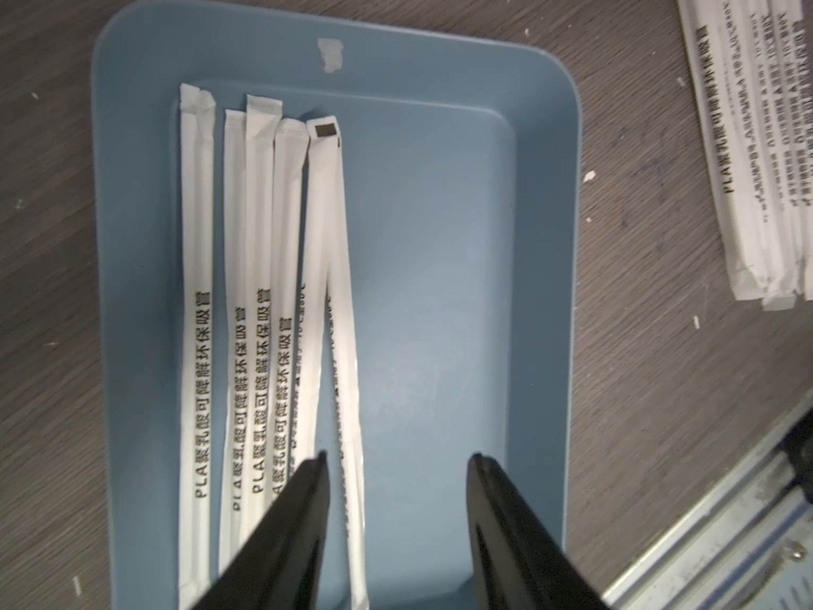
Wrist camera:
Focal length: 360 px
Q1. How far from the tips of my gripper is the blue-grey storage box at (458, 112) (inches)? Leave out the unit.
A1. 6.3

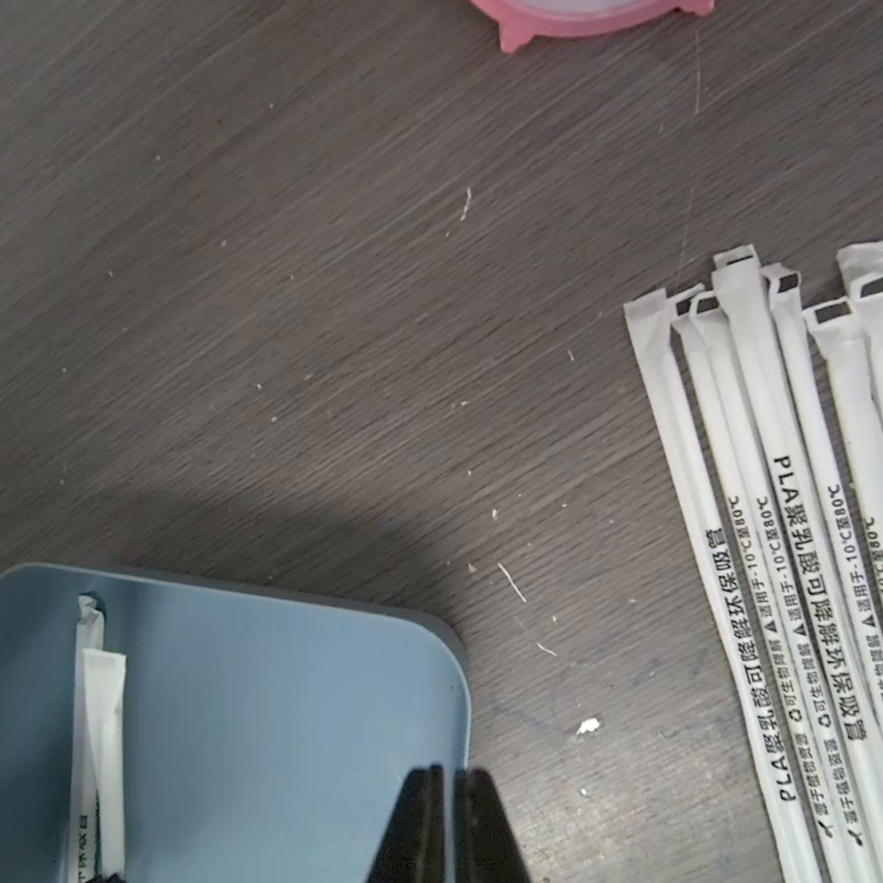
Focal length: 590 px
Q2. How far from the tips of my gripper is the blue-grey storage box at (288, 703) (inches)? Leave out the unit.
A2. 6.4

